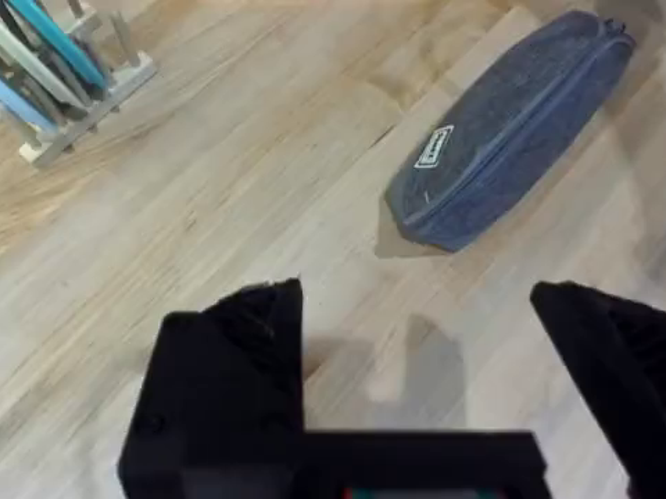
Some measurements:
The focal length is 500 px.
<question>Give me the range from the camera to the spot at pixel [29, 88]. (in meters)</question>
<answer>0.313 meters</answer>
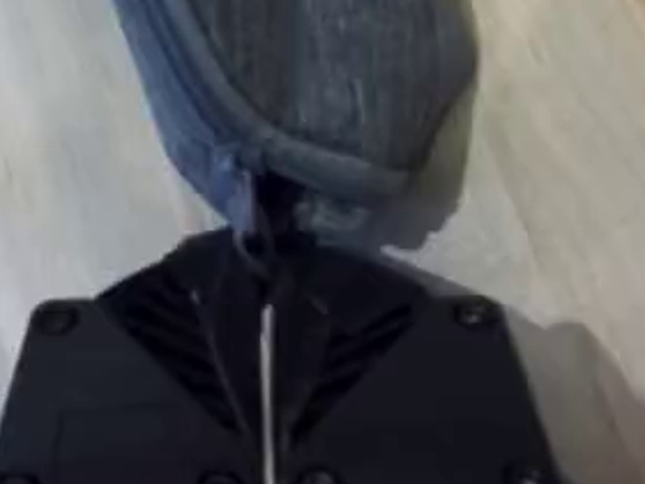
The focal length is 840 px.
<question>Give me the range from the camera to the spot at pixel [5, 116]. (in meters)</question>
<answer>0.289 meters</answer>
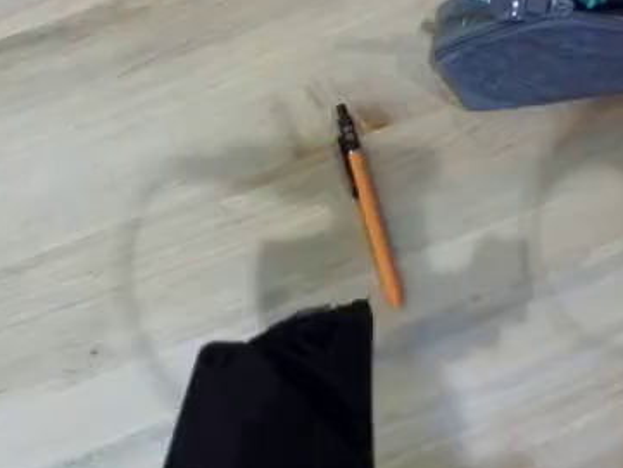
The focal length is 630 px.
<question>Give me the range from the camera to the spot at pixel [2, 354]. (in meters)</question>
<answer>0.444 meters</answer>
